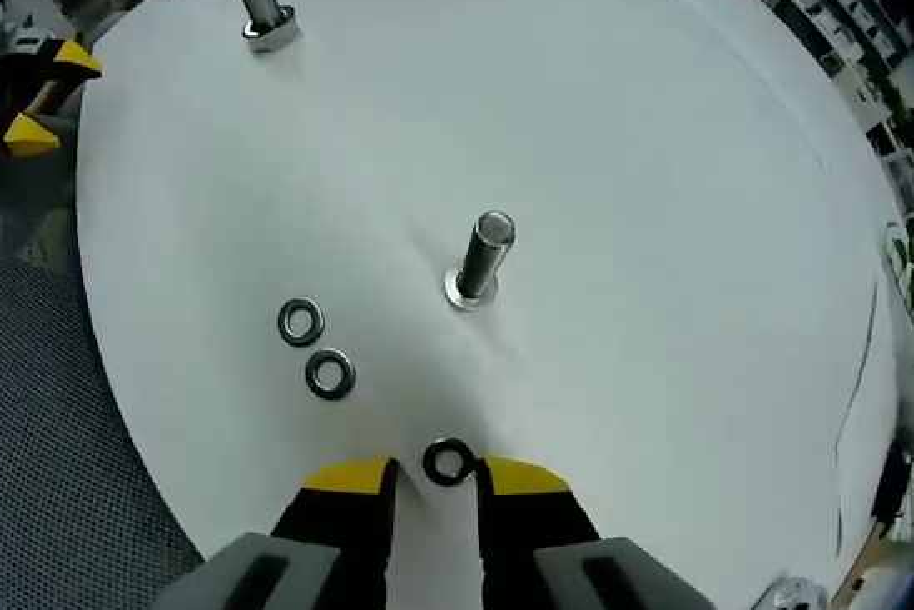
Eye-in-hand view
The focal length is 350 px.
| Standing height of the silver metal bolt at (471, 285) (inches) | 2.3 |
